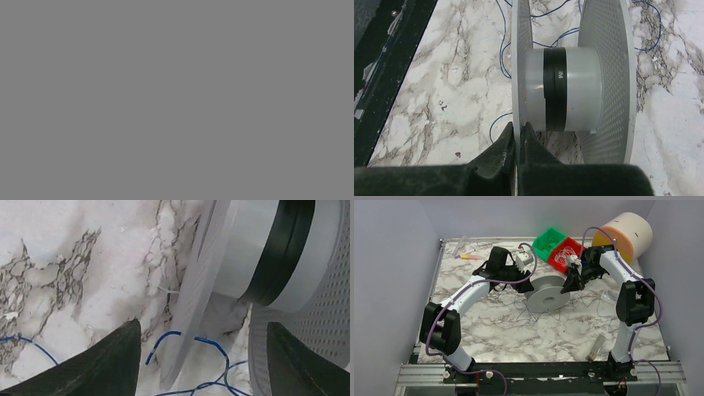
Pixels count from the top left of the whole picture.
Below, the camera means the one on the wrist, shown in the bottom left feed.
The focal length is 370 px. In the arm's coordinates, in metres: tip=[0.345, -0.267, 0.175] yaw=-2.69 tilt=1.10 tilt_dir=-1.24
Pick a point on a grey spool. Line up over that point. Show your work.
Grey spool: pixel (292, 242)
Where the gripper would land: (166, 347)
Error right in the picture: about 0.047 m
Error up in the picture: about 0.045 m
Picture right, in the arm's axes = (cos(yaw), sin(yaw)) = (cos(-2.69), sin(-2.69)) = (-0.900, -0.436)
Picture up, in the arm's axes = (-sin(yaw), cos(yaw)) = (0.436, -0.900)
Move = error right * picture right + error up * picture up = 0.047 * (-0.900, -0.436) + 0.045 * (0.436, -0.900) = (-0.023, -0.061) m
Target = tip + move = (0.345, -0.267) + (-0.023, -0.061) = (0.322, -0.328) m
Distance to move = sqrt((-0.023)^2 + (-0.061)^2) = 0.065 m
Lined up before moving (within 0.02 m)? 0.065 >= 0.02, so no
